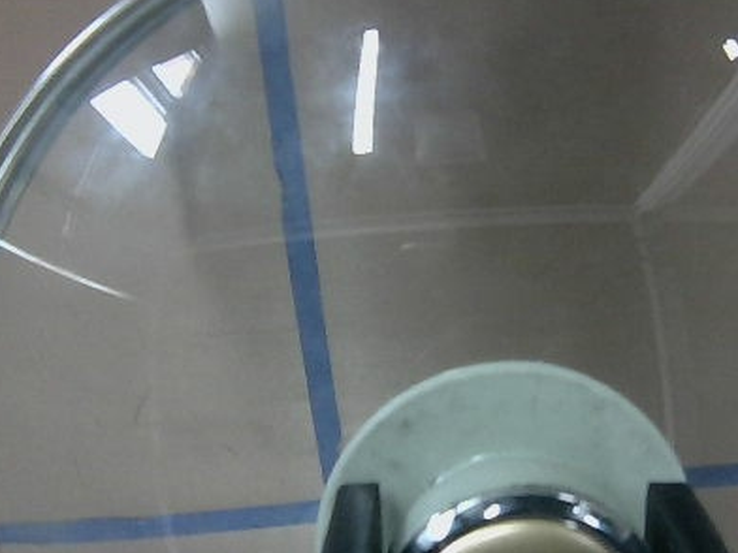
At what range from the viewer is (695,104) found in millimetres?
269

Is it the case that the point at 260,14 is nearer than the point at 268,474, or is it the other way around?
the point at 260,14

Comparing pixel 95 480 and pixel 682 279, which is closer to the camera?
pixel 682 279

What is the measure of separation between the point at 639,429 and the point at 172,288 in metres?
0.187

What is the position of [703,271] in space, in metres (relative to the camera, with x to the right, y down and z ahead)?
(0.110, -0.002, 0.281)

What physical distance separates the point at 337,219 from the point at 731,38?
0.440 feet

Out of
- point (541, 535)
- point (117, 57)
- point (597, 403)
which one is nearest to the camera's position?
point (541, 535)

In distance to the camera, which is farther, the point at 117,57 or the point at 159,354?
the point at 159,354

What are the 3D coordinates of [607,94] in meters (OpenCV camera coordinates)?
(0.074, -0.056, 0.270)

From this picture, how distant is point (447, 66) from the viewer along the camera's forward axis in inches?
10.69

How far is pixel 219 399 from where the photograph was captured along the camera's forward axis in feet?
0.999

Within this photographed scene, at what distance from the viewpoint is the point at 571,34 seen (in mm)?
267

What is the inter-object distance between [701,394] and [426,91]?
5.44 inches

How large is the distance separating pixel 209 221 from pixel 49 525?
5.11 inches

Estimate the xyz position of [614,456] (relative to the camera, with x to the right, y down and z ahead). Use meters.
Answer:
(0.041, 0.030, 0.144)

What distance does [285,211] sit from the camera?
28.6 centimetres

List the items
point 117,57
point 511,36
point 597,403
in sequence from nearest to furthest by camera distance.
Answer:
point 597,403, point 117,57, point 511,36

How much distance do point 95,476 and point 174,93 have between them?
137 millimetres

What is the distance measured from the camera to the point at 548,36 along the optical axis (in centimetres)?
26.8

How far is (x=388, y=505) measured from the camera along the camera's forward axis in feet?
0.471

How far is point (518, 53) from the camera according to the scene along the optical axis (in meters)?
0.269

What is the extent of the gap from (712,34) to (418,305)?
4.91 inches

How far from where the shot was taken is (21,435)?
31.6cm
